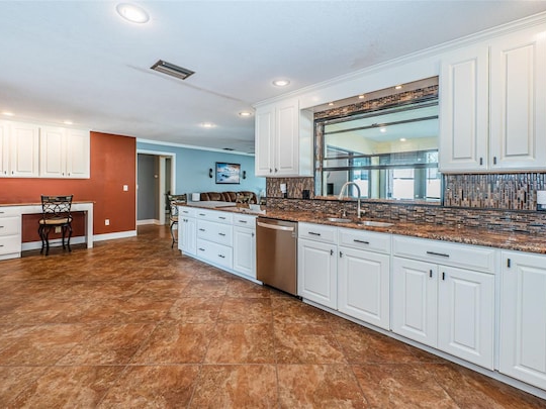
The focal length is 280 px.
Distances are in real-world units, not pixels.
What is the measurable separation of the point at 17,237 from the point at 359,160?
539 cm

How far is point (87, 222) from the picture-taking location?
17.7 ft

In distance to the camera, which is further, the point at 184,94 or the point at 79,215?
the point at 79,215

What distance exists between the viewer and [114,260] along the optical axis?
4.46 metres

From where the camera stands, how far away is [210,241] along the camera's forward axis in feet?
13.4

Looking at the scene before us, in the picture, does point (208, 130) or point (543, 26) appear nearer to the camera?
point (543, 26)

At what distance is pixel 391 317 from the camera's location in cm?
217

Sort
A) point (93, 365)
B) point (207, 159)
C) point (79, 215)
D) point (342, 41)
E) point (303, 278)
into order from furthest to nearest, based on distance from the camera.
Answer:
point (207, 159) → point (79, 215) → point (303, 278) → point (342, 41) → point (93, 365)

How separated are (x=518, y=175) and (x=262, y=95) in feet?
8.79

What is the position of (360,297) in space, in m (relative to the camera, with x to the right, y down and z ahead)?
(0.71, 0.76, 2.35)

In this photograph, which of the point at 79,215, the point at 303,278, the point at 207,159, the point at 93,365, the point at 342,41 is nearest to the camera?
the point at 93,365

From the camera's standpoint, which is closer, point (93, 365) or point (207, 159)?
point (93, 365)

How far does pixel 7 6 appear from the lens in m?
1.81

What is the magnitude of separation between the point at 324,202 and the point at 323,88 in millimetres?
1302

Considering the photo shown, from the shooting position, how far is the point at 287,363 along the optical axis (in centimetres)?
191

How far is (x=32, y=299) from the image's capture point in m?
2.90

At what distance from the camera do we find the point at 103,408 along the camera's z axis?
1483 millimetres

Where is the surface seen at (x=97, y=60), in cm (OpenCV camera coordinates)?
(-161, -132, 256)

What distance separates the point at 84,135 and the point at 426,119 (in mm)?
5993

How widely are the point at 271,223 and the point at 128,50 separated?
6.76ft

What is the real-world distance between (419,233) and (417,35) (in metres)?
1.50

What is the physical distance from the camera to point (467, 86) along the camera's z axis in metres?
2.21

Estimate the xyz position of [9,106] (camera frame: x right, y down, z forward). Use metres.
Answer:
(-3.79, -1.41, 4.00)
